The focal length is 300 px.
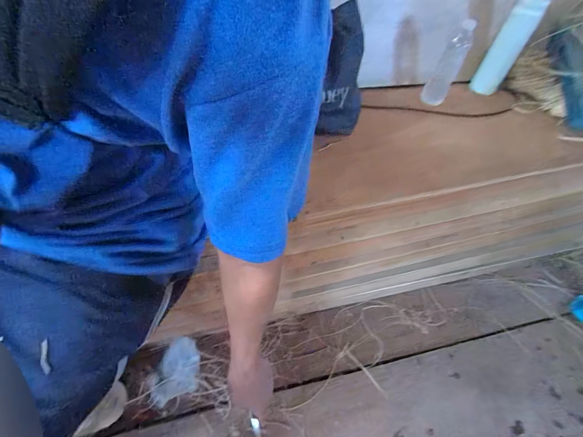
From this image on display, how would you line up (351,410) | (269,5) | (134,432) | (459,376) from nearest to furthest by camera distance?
1. (269,5)
2. (134,432)
3. (351,410)
4. (459,376)

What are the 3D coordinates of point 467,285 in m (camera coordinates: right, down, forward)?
(0.489, 0.185, 0.838)

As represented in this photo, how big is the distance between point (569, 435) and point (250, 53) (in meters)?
0.923

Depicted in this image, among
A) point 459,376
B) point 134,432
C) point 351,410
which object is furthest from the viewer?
point 459,376

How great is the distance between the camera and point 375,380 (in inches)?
25.25

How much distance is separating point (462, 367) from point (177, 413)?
2.029 feet

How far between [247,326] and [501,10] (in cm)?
101.9

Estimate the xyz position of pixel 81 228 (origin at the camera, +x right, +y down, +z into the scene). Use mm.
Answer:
(-215, 10, 308)

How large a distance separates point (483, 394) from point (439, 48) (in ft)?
2.676

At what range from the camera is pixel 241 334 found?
407 millimetres

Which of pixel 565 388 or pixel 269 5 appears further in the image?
pixel 565 388

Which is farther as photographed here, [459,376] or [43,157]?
[459,376]

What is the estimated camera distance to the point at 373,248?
0.594m

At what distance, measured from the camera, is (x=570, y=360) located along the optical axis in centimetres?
71.6

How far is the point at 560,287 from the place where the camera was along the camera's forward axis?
835mm

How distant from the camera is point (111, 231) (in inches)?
12.79

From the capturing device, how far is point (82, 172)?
262 mm

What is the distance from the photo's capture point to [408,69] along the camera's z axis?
822 mm

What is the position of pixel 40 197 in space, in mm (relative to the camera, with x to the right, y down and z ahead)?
(-208, -17, 250)

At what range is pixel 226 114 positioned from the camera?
0.796 feet

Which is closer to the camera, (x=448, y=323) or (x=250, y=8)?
(x=250, y=8)

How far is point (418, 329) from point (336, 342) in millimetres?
207

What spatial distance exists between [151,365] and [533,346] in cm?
89.0
